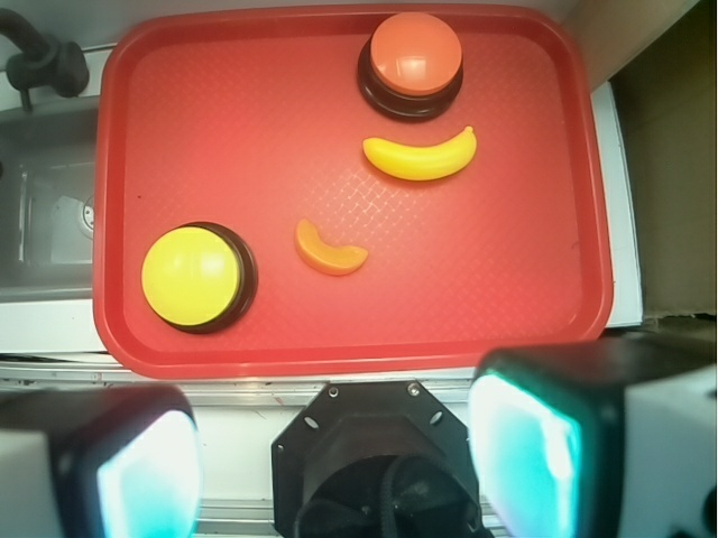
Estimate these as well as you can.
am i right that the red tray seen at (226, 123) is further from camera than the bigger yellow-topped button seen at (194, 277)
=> Yes
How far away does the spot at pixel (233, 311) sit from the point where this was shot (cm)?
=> 27.0
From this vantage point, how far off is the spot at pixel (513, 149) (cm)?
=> 30.0
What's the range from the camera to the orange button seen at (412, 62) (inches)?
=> 10.7
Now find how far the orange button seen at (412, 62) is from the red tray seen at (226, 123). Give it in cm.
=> 15.5
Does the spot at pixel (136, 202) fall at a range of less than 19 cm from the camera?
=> No
